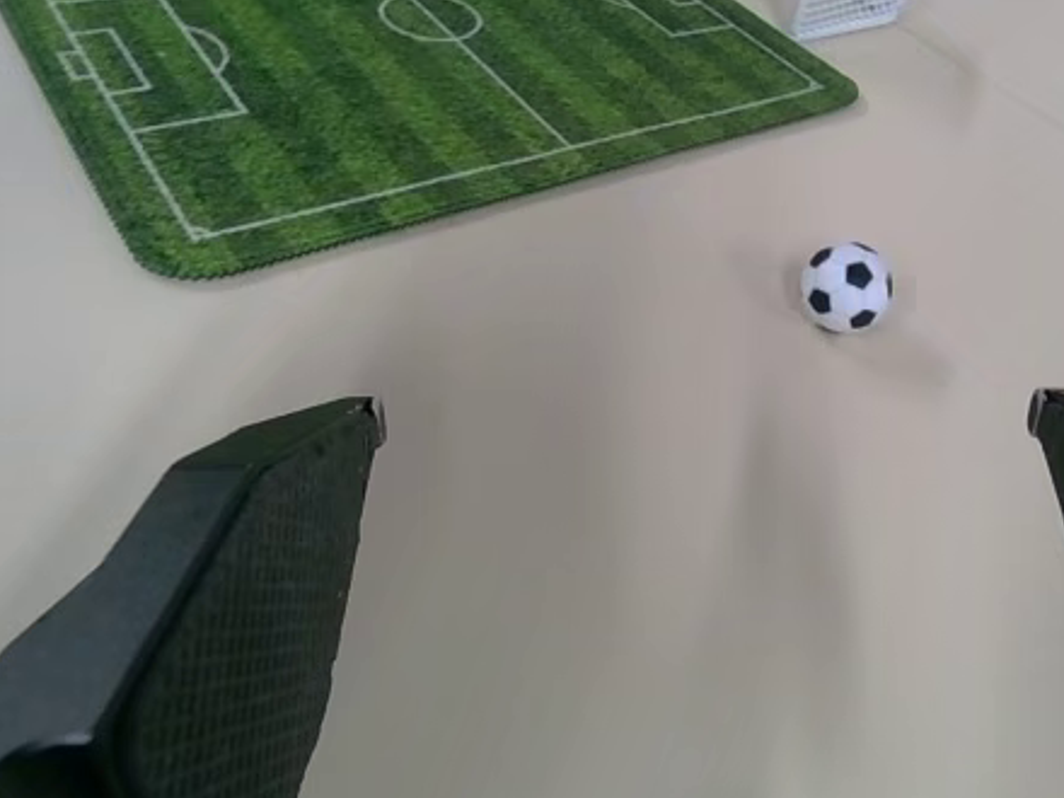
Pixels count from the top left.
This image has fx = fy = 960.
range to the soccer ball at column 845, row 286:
23.8 cm
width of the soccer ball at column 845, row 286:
2.3 cm
